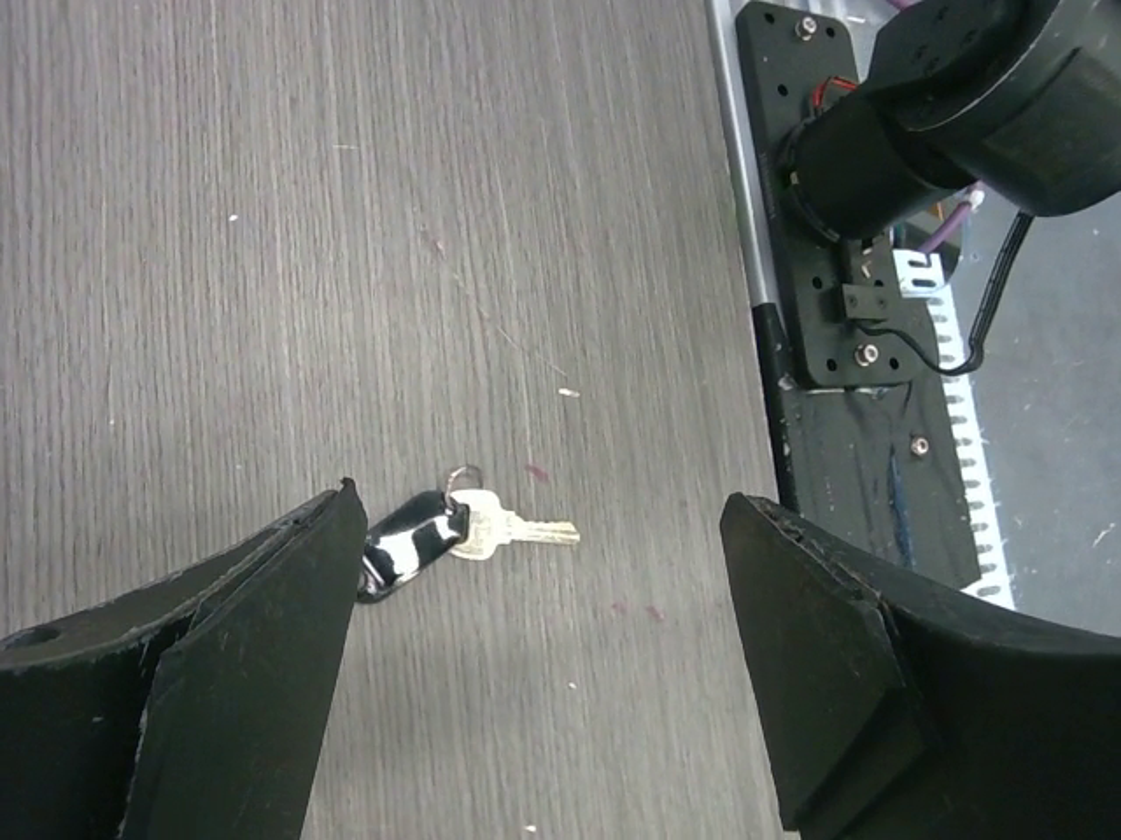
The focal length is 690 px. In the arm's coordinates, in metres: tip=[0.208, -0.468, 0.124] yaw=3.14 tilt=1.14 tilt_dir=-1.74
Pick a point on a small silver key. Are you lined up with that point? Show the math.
Small silver key: at (496, 525)
Where the gripper would land if lowered vertically: (448, 538)
Error right in the image ~ 0.018 m
Error up in the image ~ 0.005 m
Image right, in the arm's axes = (cos(yaw), sin(yaw)) = (cos(3.14), sin(3.14)) = (-1.000, 0.002)
Image up, in the arm's axes = (-sin(yaw), cos(yaw)) = (-0.002, -1.000)
Move = error right * image right + error up * image up = 0.018 * (-1.000, 0.002) + 0.005 * (-0.002, -1.000) = (-0.018, -0.005) m
Target = tip + move = (0.208, -0.468) + (-0.018, -0.005) = (0.190, -0.473) m
Distance to move = sqrt((-0.018)**2 + (-0.005)**2) = 0.019 m
Lined up (within 0.02 m)? 0.019 < 0.02, so yes
